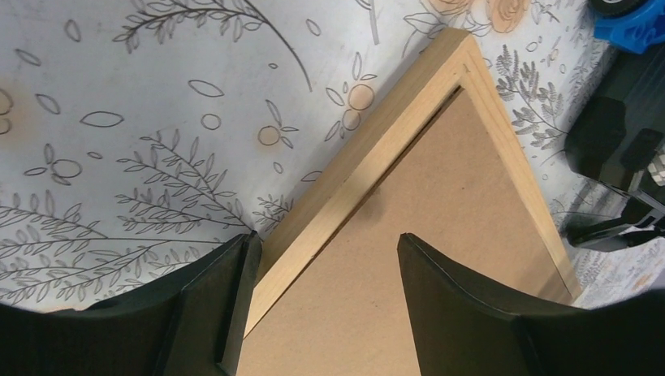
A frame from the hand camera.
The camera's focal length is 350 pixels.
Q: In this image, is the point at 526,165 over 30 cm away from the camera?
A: No
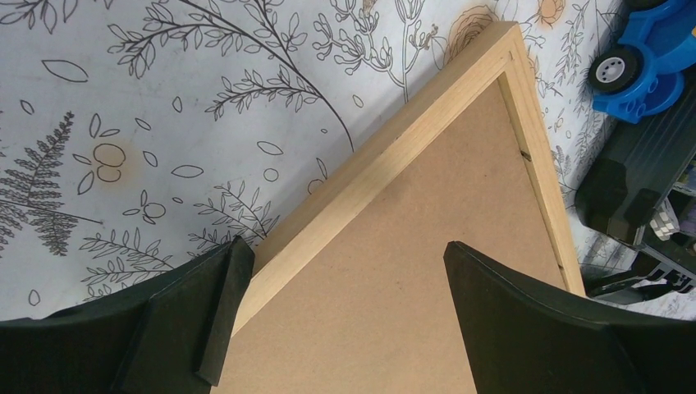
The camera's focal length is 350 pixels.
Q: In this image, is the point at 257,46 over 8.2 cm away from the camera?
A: Yes
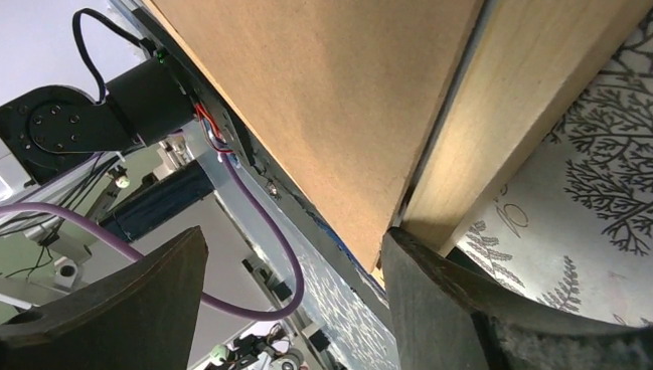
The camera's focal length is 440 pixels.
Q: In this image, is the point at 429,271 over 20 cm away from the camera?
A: No
